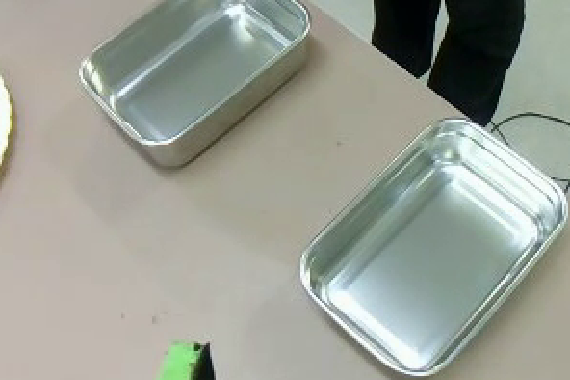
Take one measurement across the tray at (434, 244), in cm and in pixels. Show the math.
Actual span ≈ 13.0 cm
Opposite edges: (372, 185), (501, 304)
Span in the image = sqrt((501 - 372)^2 + (304 - 185)^2) = 176 px
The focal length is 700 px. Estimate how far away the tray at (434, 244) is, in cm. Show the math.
Distance from the camera = focal length * actual span / span in the image = 700 * 13.0 / 176 = 51.7 cm
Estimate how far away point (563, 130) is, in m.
1.653
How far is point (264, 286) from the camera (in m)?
0.527
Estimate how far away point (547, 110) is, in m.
1.682
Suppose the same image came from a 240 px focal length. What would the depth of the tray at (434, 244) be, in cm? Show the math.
Distance from the camera = focal length * actual span / span in the image = 240 * 13.0 / 176 = 17.7 cm
